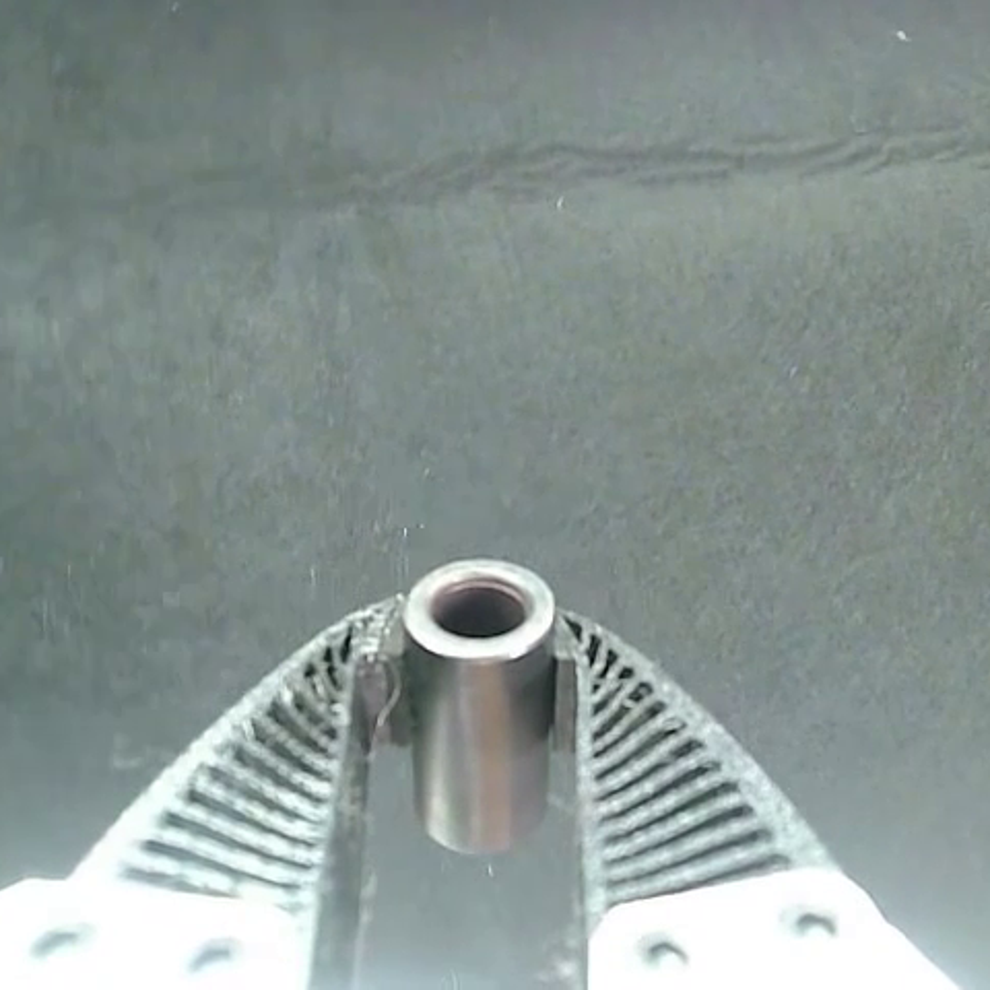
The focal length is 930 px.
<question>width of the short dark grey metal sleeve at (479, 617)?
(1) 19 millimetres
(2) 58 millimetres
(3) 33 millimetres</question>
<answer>(1)</answer>
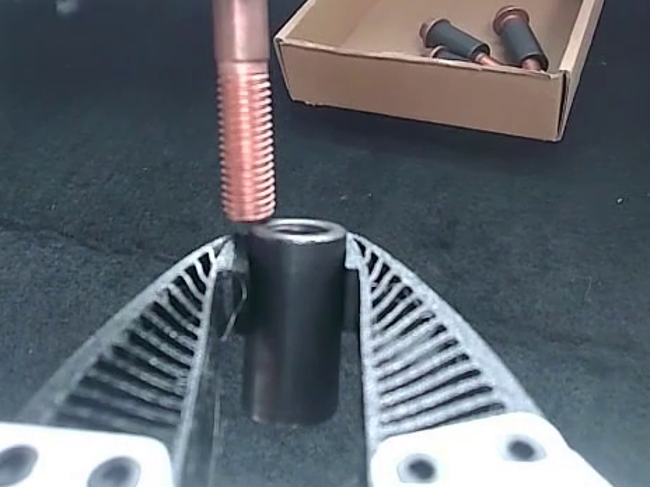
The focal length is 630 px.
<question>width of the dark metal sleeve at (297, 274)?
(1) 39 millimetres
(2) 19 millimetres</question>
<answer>(2)</answer>
